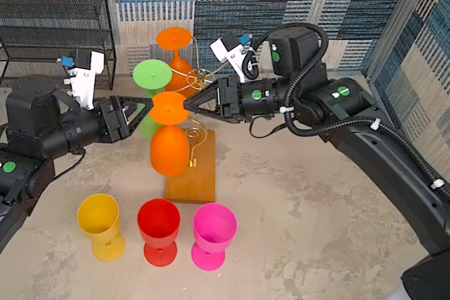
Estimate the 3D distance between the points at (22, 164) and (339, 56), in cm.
106.5
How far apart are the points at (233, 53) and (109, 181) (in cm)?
50.7
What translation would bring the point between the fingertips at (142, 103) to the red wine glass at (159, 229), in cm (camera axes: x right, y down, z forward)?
2.6, 23.6, 7.6
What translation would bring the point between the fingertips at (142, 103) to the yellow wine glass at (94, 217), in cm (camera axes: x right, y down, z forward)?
-10.5, 22.6, 13.3
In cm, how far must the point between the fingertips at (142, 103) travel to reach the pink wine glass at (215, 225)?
31.4
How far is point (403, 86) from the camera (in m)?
1.119
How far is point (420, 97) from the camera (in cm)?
104.7
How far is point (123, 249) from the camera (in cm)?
89.7
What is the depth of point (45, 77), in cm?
53.5
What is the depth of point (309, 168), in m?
1.031
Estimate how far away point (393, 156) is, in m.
0.484
